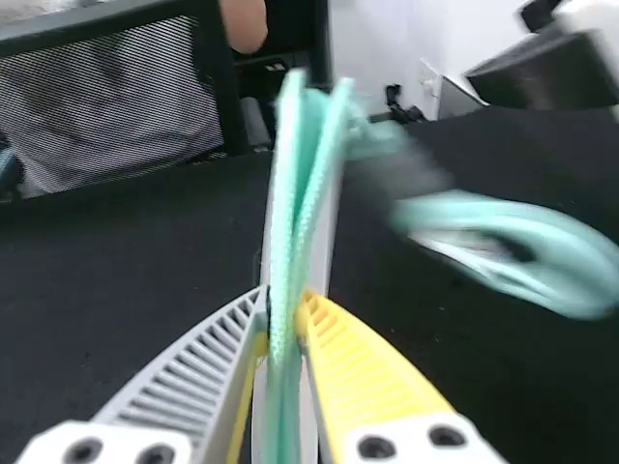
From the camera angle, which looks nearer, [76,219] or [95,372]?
[95,372]

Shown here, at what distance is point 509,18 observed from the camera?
1.01 m

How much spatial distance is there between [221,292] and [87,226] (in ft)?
0.58

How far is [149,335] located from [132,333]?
15mm

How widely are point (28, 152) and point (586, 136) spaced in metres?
0.72

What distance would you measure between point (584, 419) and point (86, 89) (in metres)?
0.62

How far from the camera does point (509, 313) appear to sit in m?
0.32

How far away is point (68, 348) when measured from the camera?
0.33 m

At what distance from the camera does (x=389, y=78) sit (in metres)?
1.57

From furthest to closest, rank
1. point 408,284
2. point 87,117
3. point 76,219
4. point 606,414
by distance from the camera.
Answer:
point 87,117 → point 76,219 → point 408,284 → point 606,414

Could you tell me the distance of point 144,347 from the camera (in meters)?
0.33

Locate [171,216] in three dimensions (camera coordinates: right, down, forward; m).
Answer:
(-0.127, -0.011, 0.438)

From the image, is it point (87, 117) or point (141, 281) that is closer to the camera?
point (141, 281)

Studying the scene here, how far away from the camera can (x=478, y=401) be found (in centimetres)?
27.6

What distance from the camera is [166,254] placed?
39.8 cm

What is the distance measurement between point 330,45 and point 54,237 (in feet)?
4.14

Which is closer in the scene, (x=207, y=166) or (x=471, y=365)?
(x=471, y=365)

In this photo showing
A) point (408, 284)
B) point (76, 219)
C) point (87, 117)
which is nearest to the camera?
point (408, 284)

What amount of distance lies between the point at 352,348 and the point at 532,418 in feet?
0.75

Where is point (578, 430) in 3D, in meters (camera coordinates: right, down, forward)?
(0.164, 0.120, 0.257)

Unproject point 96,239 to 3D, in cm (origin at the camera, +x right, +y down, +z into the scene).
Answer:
(-19.5, 1.2, 42.5)

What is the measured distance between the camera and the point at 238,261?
384mm

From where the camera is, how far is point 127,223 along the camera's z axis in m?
0.44
